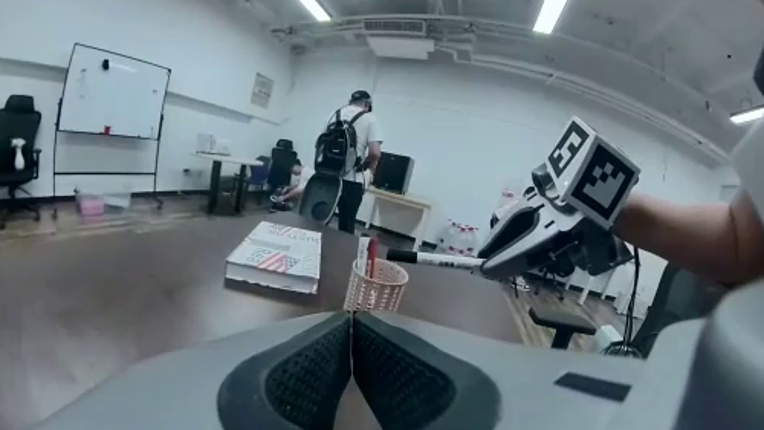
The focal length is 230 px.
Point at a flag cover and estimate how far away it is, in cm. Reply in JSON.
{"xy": [275, 256], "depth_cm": 44.1}
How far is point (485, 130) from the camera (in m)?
3.11
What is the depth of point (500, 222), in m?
0.27
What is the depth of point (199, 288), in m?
0.33
